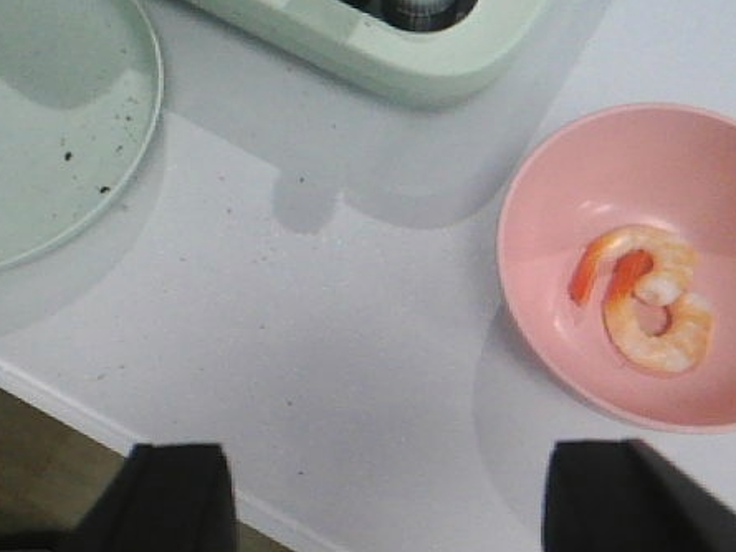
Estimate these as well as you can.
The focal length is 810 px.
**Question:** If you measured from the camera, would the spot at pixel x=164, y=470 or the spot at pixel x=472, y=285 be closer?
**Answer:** That's the spot at pixel x=164, y=470.

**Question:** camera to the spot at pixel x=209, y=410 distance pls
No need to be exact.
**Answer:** Estimated at 34 cm.

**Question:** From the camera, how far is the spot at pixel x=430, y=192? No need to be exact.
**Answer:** 38 cm, roughly.

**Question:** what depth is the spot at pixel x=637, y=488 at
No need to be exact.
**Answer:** Approximately 10 cm.

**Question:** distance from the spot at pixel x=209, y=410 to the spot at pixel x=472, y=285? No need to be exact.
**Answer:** It's about 13 cm.

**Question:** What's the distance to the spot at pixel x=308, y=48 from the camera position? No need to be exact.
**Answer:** Somewhere near 36 cm.

